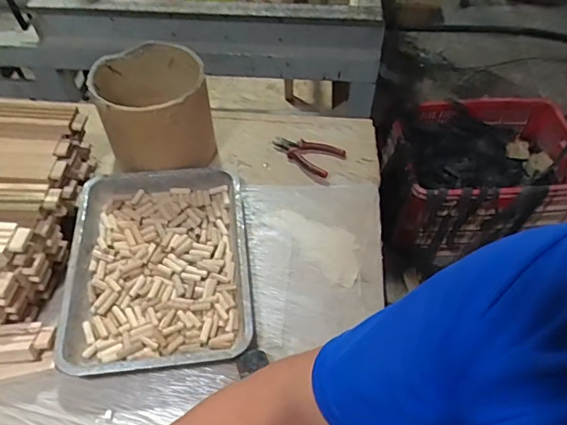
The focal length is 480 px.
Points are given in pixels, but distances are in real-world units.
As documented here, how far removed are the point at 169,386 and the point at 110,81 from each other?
0.585 metres

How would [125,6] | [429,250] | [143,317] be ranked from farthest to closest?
[429,250]
[125,6]
[143,317]

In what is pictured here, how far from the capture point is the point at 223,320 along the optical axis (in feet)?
2.524

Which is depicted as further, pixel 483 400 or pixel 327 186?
pixel 327 186

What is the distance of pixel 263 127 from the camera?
3.489 feet

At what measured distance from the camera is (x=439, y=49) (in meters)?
2.548

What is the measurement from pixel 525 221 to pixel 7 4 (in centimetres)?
174.7

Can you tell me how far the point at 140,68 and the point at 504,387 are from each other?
930mm

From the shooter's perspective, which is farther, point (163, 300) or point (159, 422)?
point (163, 300)

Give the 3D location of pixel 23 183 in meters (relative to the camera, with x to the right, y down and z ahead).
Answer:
(-0.432, -0.048, 0.791)

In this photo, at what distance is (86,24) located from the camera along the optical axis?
1.297m

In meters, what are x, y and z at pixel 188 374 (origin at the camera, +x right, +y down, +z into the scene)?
(-0.144, 0.246, 0.726)

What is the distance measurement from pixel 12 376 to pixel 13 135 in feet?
1.398

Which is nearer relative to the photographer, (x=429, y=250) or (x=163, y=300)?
(x=163, y=300)

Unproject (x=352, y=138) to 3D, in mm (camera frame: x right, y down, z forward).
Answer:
(151, -161, 1042)

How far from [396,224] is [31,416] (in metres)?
1.189

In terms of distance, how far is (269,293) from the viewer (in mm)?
818

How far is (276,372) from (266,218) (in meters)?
0.548

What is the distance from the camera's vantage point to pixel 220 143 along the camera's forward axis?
103.1 centimetres

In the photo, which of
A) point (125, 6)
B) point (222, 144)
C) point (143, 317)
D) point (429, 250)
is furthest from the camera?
point (429, 250)

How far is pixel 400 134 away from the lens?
1.650 m

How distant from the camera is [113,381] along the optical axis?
72.1 cm

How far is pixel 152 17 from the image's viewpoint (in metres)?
1.290
